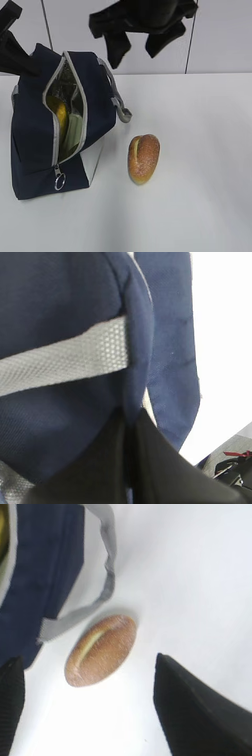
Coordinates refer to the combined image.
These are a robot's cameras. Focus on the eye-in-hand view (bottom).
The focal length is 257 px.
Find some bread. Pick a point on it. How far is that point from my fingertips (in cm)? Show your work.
Where the fingertips would meet: pixel (88, 674), depth ≈ 12.1 cm
Bread: pixel (102, 646), depth ≈ 30.6 cm
Forward = object depth − fingertip depth = 30.6 − 12.1 = 18.5 cm
Right of the fingertips ≈ 1.5 cm
Down from the fingertips ≈ 0.5 cm
Total distance = √(forward² + right² + down²) = √(18.5² + 1.5² + 0.5²) = 18.6 cm
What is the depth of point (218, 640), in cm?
37.0
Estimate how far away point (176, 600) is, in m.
0.37
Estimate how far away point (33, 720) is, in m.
0.37
